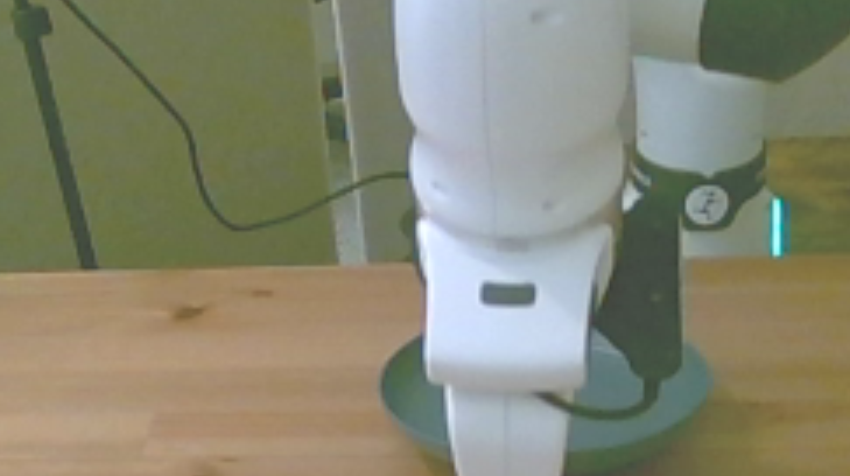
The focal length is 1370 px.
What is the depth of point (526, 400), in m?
0.545
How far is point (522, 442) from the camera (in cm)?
54.9
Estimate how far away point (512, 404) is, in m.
0.545
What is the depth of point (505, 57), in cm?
47.0
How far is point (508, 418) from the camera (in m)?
0.546
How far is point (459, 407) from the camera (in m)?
0.547
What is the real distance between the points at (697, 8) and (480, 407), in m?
0.177
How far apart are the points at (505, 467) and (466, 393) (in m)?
0.035
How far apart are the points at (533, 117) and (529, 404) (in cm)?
11.8
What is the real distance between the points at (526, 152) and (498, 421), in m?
0.111
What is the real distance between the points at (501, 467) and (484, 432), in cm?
1.9
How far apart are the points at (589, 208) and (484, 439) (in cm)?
10.1
